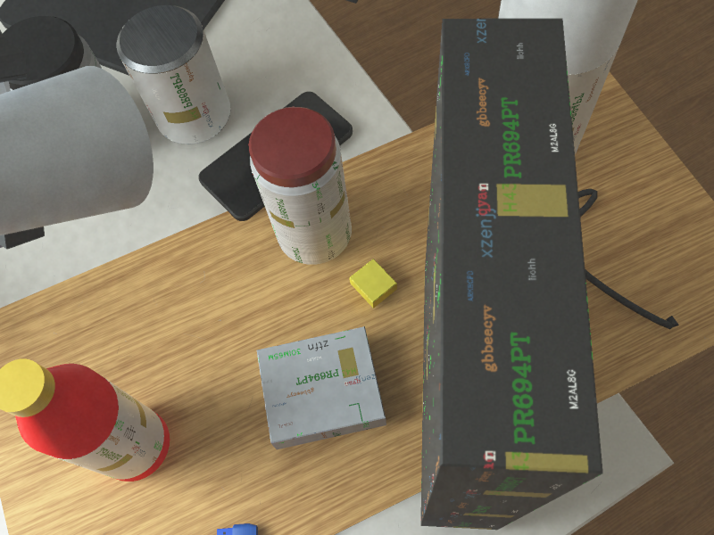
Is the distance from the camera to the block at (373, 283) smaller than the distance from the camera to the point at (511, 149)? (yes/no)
no
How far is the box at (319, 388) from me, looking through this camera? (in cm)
52.8 cm
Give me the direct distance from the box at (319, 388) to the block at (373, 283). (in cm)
10.2 cm
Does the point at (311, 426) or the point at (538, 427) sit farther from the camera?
the point at (311, 426)
